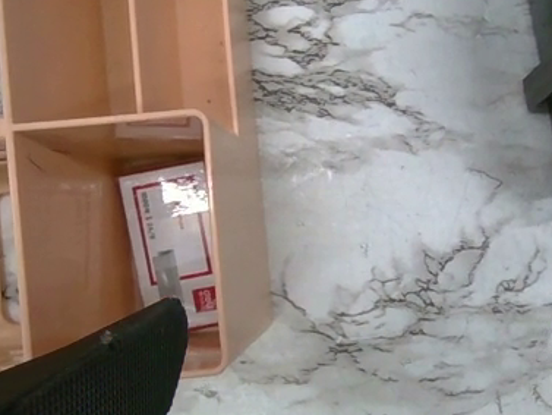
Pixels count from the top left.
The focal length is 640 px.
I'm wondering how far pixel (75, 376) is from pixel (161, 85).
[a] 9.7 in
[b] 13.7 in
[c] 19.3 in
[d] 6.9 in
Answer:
d
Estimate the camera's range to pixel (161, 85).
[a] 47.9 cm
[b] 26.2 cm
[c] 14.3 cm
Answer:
b
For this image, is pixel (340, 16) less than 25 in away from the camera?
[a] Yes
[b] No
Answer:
a
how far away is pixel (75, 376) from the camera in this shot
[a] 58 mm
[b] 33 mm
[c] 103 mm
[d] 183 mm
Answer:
c
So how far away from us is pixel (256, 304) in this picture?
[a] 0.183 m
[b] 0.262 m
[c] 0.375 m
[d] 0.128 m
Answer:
b
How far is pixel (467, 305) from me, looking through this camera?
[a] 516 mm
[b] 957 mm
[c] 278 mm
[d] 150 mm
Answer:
c
